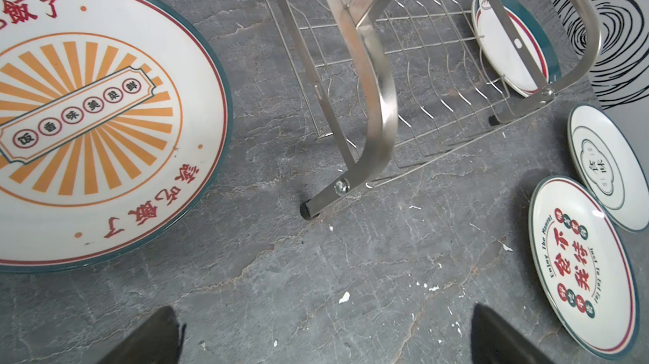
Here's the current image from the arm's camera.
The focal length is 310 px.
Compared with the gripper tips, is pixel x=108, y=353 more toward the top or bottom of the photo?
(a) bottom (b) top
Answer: a
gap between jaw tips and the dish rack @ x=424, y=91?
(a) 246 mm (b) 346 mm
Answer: b
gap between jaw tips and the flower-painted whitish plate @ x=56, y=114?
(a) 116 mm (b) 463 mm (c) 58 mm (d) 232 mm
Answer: d
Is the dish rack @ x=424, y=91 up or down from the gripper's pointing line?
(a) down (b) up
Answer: a
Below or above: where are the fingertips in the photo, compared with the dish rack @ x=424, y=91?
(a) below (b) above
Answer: a
